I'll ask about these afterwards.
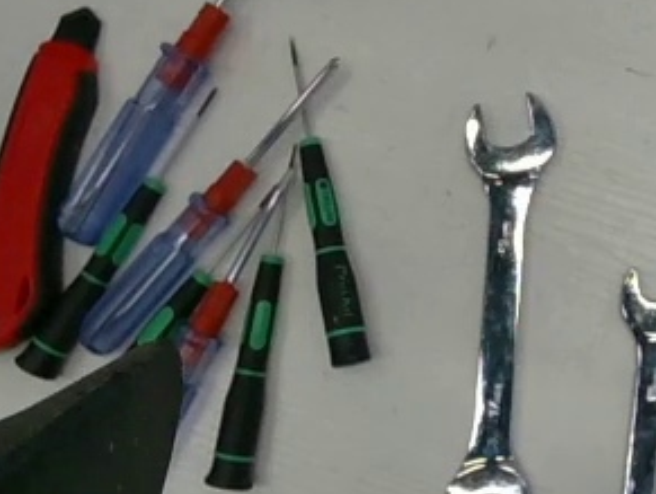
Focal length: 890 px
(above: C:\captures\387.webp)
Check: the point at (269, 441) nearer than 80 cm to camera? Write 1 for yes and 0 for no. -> 1
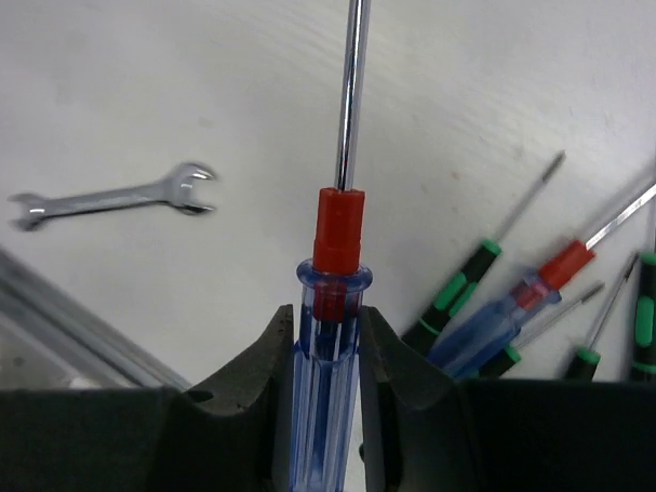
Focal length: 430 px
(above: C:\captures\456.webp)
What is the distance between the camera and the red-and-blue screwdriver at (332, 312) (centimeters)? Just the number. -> 13.9
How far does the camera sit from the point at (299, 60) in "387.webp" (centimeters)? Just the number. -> 39.5
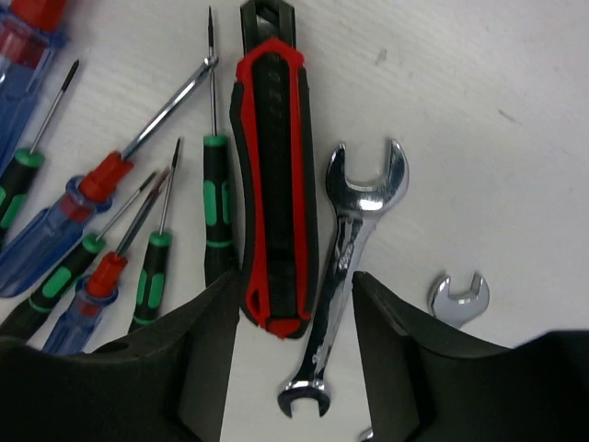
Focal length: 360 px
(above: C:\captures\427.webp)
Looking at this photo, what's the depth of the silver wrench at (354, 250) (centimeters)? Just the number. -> 18.3
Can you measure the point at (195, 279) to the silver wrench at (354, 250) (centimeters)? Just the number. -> 8.5
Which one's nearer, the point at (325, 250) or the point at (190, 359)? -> point at (190, 359)
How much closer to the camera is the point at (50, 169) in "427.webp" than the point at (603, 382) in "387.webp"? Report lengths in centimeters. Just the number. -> 18.1
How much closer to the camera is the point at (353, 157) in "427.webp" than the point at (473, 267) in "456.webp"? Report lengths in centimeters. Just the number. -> 4.7
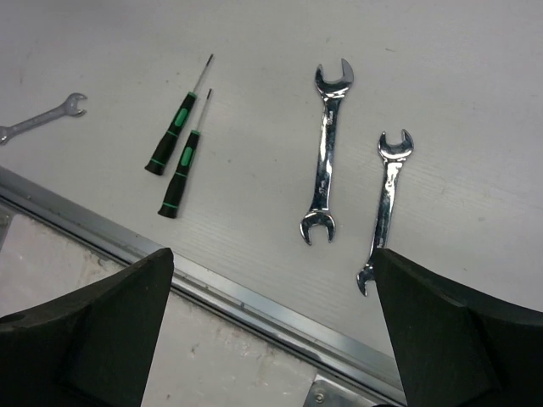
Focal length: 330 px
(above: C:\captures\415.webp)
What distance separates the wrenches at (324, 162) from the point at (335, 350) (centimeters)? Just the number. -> 18.1
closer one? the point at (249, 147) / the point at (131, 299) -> point at (131, 299)
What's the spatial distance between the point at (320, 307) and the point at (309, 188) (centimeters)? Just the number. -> 11.6
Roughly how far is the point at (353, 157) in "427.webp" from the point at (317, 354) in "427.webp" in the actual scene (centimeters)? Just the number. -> 11.8
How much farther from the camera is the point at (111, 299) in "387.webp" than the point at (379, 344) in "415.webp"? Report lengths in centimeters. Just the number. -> 8.7
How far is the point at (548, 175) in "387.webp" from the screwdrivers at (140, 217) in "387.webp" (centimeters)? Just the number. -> 17.7
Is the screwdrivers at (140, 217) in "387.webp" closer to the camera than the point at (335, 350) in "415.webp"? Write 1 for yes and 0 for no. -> 0
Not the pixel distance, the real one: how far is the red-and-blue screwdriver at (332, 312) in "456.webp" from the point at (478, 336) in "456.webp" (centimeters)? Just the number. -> 10.7
